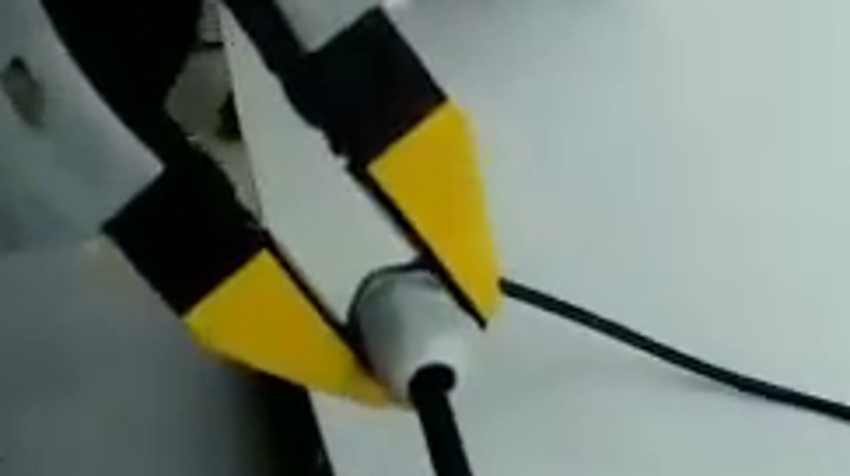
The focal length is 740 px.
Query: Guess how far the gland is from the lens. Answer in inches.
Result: Approximately 5.4 inches.
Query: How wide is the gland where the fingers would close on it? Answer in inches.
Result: Approximately 0.8 inches.
